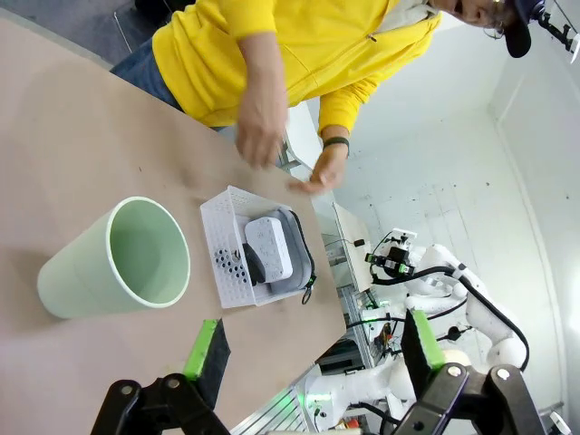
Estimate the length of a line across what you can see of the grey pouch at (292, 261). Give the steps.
True span ≈ 18.0 cm
Opposite edges: (291, 210), (293, 290)
Apparent span = √((293 - 291)² + (290 - 210)²) = 80 px
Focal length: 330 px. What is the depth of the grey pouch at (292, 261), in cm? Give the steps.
Distance = focal length × true span / apparent span = 330 × 18.0 / 80 = 74.2 cm
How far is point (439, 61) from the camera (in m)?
2.337
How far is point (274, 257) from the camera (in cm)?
67.8
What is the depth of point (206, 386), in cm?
10.1
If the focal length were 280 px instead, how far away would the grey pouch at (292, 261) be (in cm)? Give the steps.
Distance = focal length × true span / apparent span = 280 × 18.0 / 80 = 63.0 cm
